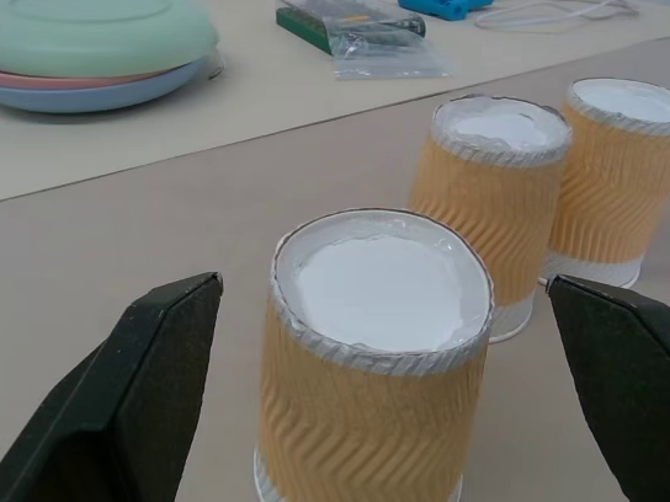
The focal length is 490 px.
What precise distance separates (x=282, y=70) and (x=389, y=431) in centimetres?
39.9

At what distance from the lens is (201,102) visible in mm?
385

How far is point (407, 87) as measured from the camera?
42.2 centimetres

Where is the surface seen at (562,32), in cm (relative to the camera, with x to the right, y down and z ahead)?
(27.5, -26.5, 58.1)

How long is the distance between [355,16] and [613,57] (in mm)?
283

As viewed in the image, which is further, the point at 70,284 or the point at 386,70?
the point at 386,70

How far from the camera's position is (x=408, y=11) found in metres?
0.618

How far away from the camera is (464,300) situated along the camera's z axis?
0.112m

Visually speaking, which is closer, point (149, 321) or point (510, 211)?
point (149, 321)

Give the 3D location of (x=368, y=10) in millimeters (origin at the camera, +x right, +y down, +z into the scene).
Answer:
(37, -265, 535)

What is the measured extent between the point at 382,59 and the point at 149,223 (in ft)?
0.961

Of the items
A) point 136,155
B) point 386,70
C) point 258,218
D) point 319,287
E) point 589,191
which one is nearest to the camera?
point 319,287

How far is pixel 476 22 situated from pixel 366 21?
18.1cm

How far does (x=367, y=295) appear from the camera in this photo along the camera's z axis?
11.2 centimetres

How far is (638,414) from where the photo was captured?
2.77 inches

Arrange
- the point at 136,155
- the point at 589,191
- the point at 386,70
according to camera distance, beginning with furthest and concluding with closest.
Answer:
the point at 386,70, the point at 136,155, the point at 589,191

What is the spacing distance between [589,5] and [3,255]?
2.593ft

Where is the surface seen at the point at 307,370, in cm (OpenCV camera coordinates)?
(-0.6, 2.6, 10.5)

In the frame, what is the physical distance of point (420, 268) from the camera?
121 millimetres

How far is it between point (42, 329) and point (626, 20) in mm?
760

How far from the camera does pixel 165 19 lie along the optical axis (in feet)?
1.247

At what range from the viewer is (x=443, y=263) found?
123 millimetres

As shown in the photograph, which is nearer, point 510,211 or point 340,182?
point 510,211
